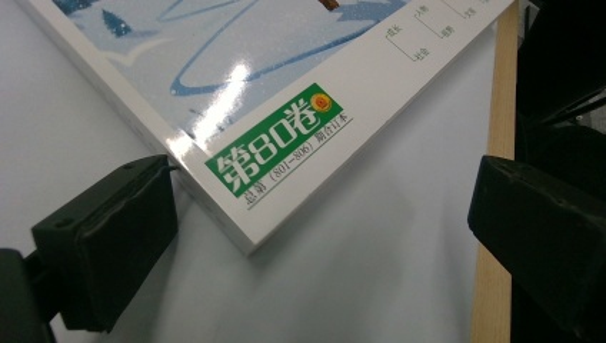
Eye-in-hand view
Need depth of pixel column 296, row 106 from the camera.
(A) 14 in (B) 9 in (C) 6 in (D) 4 in
Answer: (D)
How far back from the lens is pixel column 143, row 169?
(A) 3 in (B) 1 in
Answer: (A)
camera to pixel column 252, row 165 distance pls
(A) 4 in (B) 11 in (C) 2 in (D) 7 in
Answer: (A)
Depth order question: does pixel column 323, row 167 come after pixel column 142, row 270 going away from the camera?
(A) No (B) Yes
Answer: (B)
how far pixel column 142, row 270 from pixel column 296, row 157
(A) 2 in (B) 16 in (C) 8 in (D) 4 in
Answer: (A)
